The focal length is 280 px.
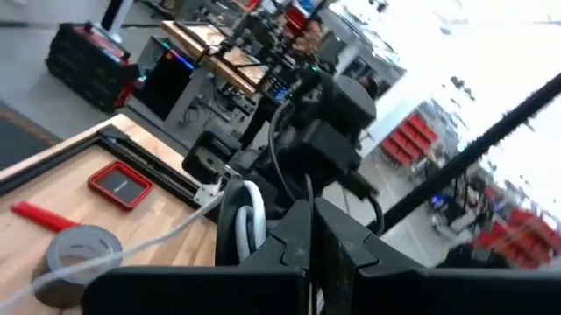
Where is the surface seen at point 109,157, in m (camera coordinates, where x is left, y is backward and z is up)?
(0.443, -0.721, 0.007)

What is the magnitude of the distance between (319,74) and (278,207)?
140 millimetres

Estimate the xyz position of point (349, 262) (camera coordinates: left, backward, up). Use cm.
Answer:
(-1.4, -6.0, -2.2)

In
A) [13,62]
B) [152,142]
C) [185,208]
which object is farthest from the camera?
[13,62]

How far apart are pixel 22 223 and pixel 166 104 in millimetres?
2093

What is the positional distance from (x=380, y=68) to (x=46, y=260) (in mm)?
5313

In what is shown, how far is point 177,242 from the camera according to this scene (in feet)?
2.204

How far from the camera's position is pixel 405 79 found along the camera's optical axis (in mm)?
4935

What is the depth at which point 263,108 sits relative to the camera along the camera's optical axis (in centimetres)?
245.7

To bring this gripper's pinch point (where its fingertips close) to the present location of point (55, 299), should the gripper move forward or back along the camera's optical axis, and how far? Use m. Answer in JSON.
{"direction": "forward", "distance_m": 0.316}

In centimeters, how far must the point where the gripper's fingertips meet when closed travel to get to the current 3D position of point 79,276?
46.4

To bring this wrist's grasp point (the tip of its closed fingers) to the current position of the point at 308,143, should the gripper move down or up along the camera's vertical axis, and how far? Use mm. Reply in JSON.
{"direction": "up", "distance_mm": 34}

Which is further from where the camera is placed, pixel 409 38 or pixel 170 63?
pixel 409 38

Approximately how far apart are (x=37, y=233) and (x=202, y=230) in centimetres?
34.6

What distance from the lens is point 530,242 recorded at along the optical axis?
4.171 meters

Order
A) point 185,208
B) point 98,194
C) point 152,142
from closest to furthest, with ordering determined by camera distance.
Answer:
1. point 98,194
2. point 185,208
3. point 152,142

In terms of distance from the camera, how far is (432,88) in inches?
192.46

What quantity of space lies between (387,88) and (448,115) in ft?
3.819

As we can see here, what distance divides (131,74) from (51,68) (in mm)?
562

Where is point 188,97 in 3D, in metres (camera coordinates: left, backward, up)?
(0.772, -2.321, 0.512)

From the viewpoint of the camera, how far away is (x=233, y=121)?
332.4 cm

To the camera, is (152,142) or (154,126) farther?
(154,126)

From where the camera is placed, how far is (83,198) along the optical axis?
1.953 ft

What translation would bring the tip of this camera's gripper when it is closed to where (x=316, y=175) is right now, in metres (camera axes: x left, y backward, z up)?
(-0.021, -0.146, 0.005)

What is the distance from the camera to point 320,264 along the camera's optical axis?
0.088 metres

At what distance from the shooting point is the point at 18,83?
1734 millimetres
